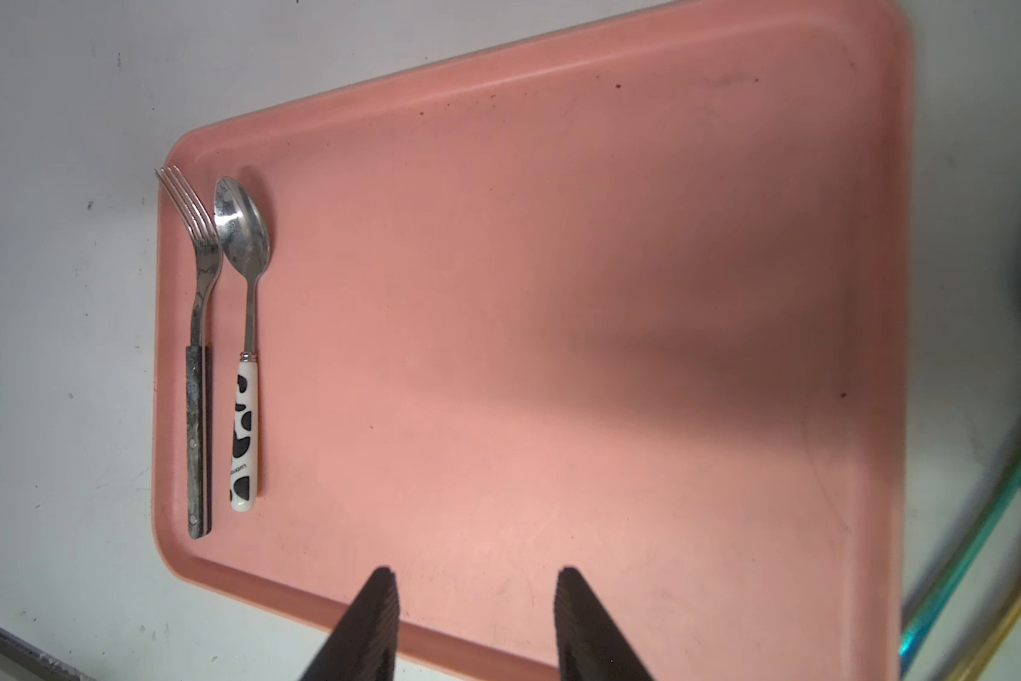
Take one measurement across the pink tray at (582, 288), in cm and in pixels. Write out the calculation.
True span ≈ 38.5 cm
Edge pixels: (157, 347), (904, 363)
Span in the image = sqrt((904 - 157)^2 + (363 - 347)^2) = 747 px
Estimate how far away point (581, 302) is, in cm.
18.1
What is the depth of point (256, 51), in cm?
25.9
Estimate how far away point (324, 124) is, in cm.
23.3
